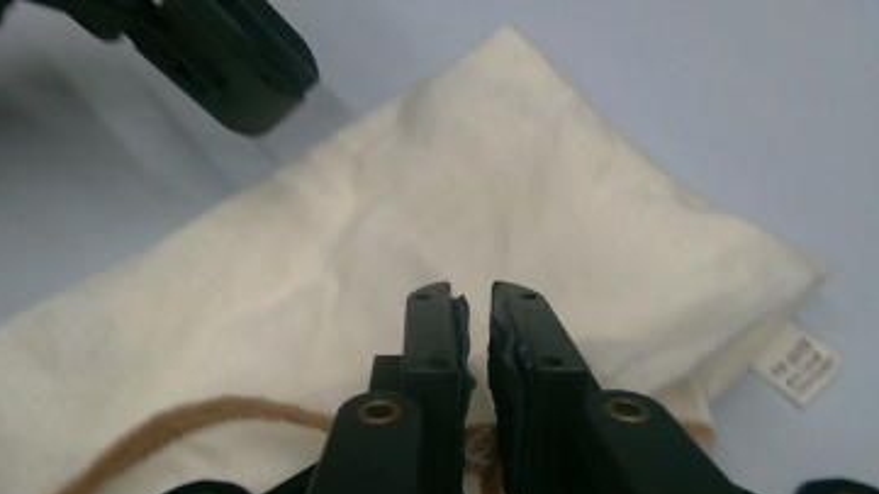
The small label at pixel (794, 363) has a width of 0.02 m.
